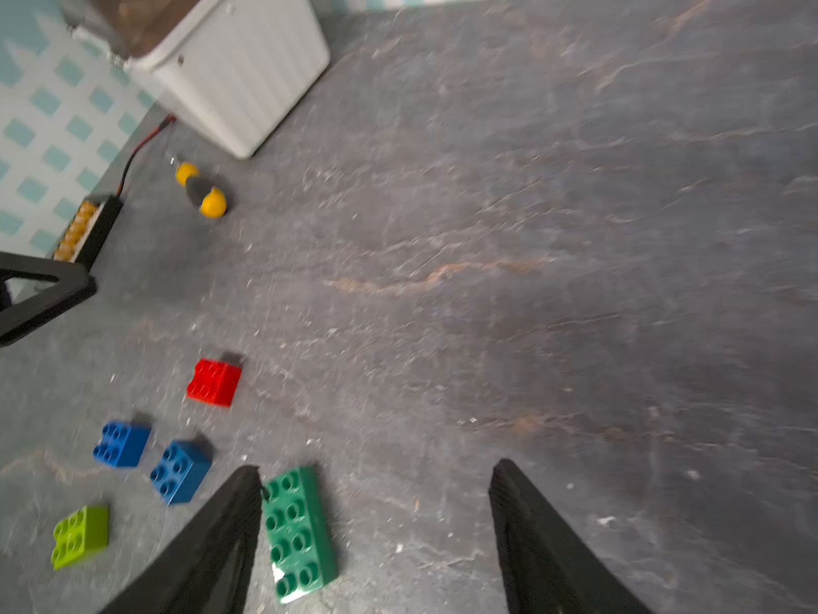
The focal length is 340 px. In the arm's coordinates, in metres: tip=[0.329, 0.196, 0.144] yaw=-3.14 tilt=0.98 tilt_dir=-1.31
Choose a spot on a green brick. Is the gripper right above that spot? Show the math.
Green brick: at (302, 557)
Where the gripper would land: (452, 492)
Gap right in the image: about -0.090 m
Gap up in the image: about -0.033 m
Image right, in the arm's axes = (cos(yaw), sin(yaw)) = (cos(-3.14), sin(-3.14)) = (-1.000, -0.002)
Image up, in the arm's axes = (-sin(yaw), cos(yaw)) = (0.002, -1.000)
Move = gap right * image right + gap up * image up = -0.090 * (-1.000, -0.002) + (-0.033) * (0.002, -1.000) = (0.090, 0.033) m
New position = tip + move = (0.329, 0.196) + (0.090, 0.033) = (0.419, 0.229) m
Length of the move = sqrt(0.090^2 + 0.033^2) = 0.096 m
Lined up (within 0.02 m)? 0.096 >= 0.02, so no
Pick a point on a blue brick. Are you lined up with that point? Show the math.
Blue brick: at (180, 472)
Where the gripper would land: (452, 492)
Gap right in the image: about -0.201 m
Gap up in the image: about 0.010 m
Image right, in the arm's axes = (cos(yaw), sin(yaw)) = (cos(-3.14), sin(-3.14)) = (-1.000, -0.002)
Image up, in the arm's axes = (-sin(yaw), cos(yaw)) = (0.002, -1.000)
Move = gap right * image right + gap up * image up = -0.201 * (-1.000, -0.002) + 0.010 * (0.002, -1.000) = (0.201, -0.010) m
New position = tip + move = (0.329, 0.196) + (0.201, -0.010) = (0.530, 0.186) m
Length of the move = sqrt(0.201^2 + (-0.010)^2) = 0.201 m
Lined up (within 0.02 m)? 0.201 >= 0.02, so no
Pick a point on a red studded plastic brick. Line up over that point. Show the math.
Red studded plastic brick: at (217, 376)
Where the gripper would land: (452, 492)
Gap right in the image: about -0.181 m
Gap up in the image: about 0.077 m
Image right, in the arm's axes = (cos(yaw), sin(yaw)) = (cos(-3.14), sin(-3.14)) = (-1.000, -0.002)
Image up, in the arm's axes = (-sin(yaw), cos(yaw)) = (0.002, -1.000)
Move = gap right * image right + gap up * image up = -0.181 * (-1.000, -0.002) + 0.077 * (0.002, -1.000) = (0.181, -0.077) m
New position = tip + move = (0.329, 0.196) + (0.181, -0.077) = (0.510, 0.119) m
Length of the move = sqrt(0.181^2 + (-0.077)^2) = 0.197 m
Lined up before moving (within 0.02 m)? 0.197 >= 0.02, so no
